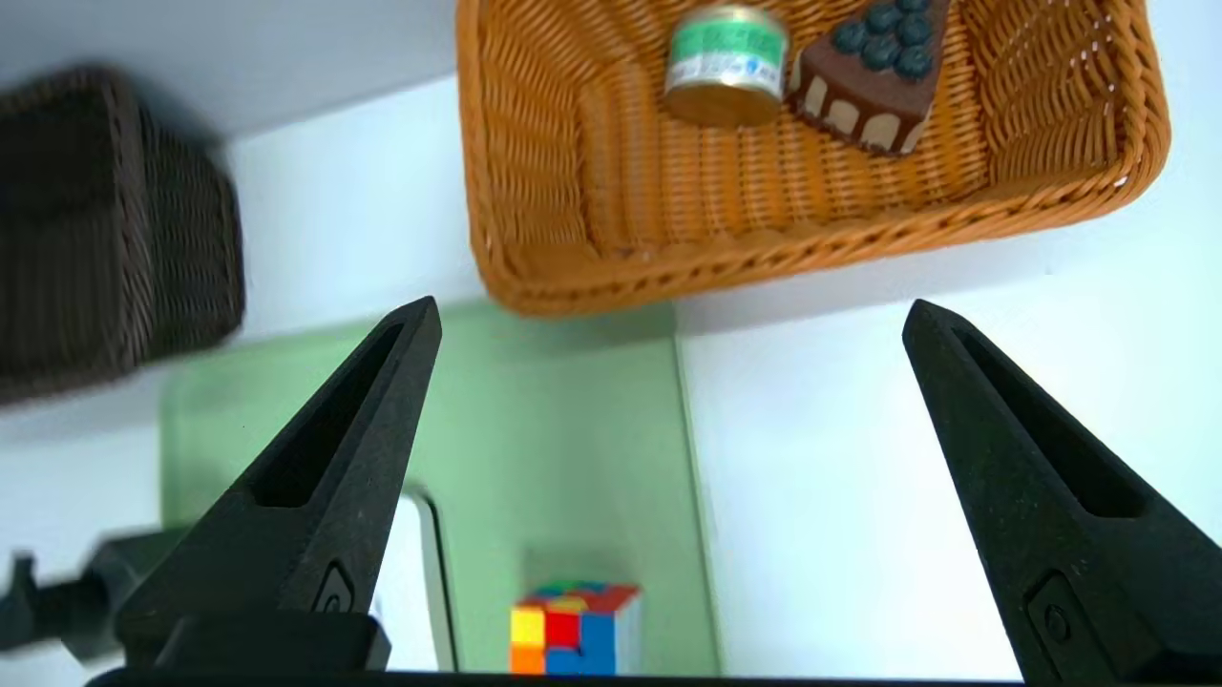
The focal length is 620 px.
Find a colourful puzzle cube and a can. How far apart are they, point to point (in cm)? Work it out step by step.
Colourful puzzle cube: pixel (575, 623), depth ≈ 30.3 cm
Can: pixel (731, 41), depth ≈ 29.7 cm
Gap in the image plane ≈ 29.3 cm
Depth gap = 30.3 − 29.7 = 0.6 cm
Straight-line distance = √(gap in the image plane² + depth gap²) = √(29.3² + 0.6²) = 29.3 cm
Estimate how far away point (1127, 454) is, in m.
0.299
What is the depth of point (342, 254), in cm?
43.4
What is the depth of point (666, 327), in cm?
36.4
